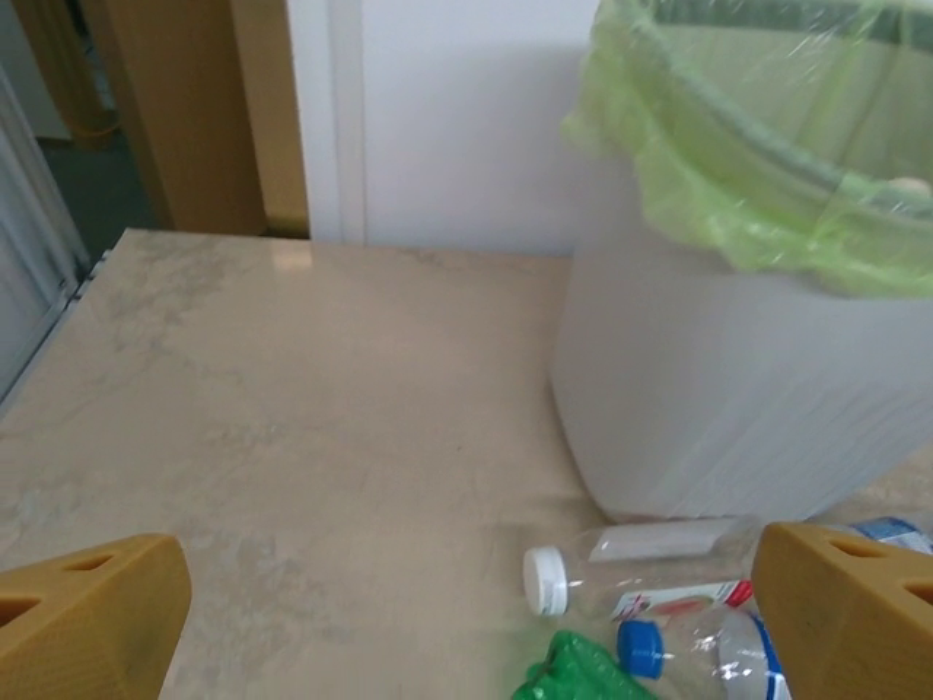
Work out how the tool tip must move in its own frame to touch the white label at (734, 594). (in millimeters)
The three-part move needed to put the fingertips on the white label at (734, 594) is 167 millimetres right, 219 millimetres down and 178 millimetres forward.

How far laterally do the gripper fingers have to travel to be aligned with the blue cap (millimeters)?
Relative to the jaws, the side-to-side position of the blue cap is 101 millimetres right.

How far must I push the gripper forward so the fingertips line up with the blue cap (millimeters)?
The forward offset of the blue cap from the gripper's fingertips along the tool axis is 149 millimetres.

